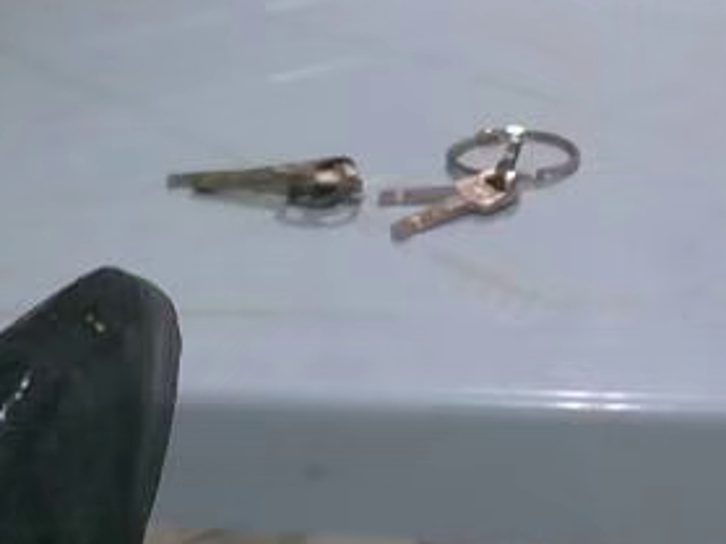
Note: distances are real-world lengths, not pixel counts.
[INFO] line length the point at [508, 24] to the point at [310, 290]: 26.0 cm
[INFO] camera distance difference the point at [503, 433] vs the point at [40, 350]: 15.1 cm
[INFO] d(the point at [503, 433], the point at [40, 350]): 16.3 cm
[INFO] the point at [274, 344] range from camera: 25.7 cm
[INFO] estimated depth of the point at [310, 290]: 27.9 cm
[INFO] lens-to-point at [693, 22] distance: 47.4 cm
[INFO] the point at [42, 391] camera depth: 7.5 cm
[INFO] sensor-to-point at [508, 24] distance: 49.4 cm
